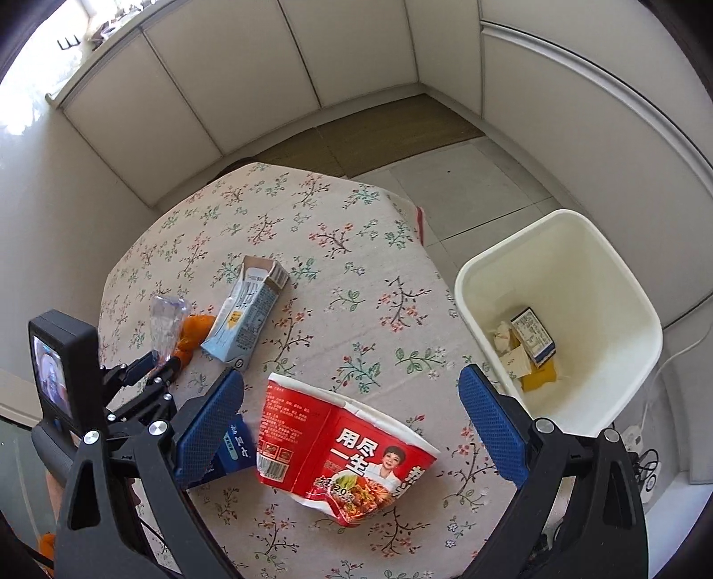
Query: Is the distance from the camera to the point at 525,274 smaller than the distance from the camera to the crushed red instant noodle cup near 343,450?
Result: No.
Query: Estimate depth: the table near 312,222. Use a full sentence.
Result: The table near 312,222 lies at roughly 33.6 cm from the camera.
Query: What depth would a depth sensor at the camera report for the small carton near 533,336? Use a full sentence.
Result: Measured from the camera, the small carton near 533,336 is 41.3 cm away.
